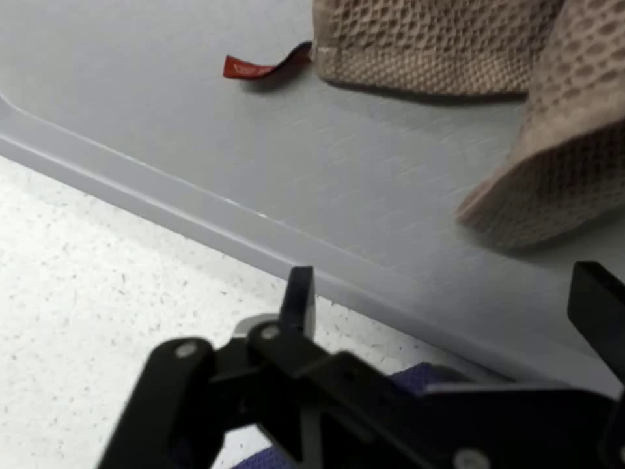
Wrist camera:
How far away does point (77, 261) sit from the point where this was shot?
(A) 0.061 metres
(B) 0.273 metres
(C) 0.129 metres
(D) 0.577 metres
(B)

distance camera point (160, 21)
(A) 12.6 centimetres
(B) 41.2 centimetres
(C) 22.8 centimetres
(C)

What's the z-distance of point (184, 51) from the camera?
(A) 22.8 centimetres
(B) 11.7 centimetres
(A)

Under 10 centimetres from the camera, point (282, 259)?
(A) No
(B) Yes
(A)

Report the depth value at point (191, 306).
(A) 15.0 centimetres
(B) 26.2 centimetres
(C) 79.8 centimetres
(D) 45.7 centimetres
(B)

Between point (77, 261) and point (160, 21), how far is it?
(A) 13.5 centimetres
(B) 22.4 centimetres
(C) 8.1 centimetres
(A)

